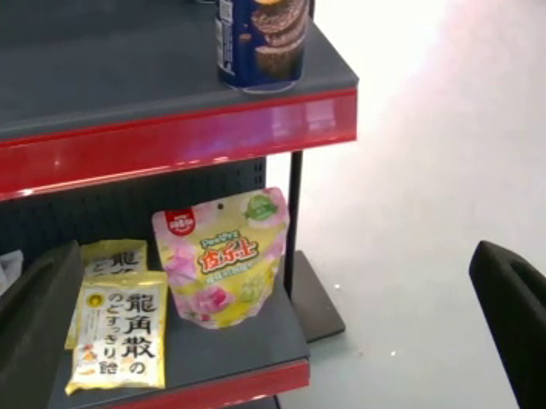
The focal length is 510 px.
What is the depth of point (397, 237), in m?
1.629
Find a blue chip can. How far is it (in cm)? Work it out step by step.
Location: (262, 25)
Endpoints: (217, 46), (303, 46)
Apparent span = 303 - 217 = 86 px
Real span ≈ 6.3 cm
Distance from the camera = focal length × real span / apparent span = 510 × 6.3 / 86 = 37.4 cm
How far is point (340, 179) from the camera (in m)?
1.779
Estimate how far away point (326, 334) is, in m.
1.395
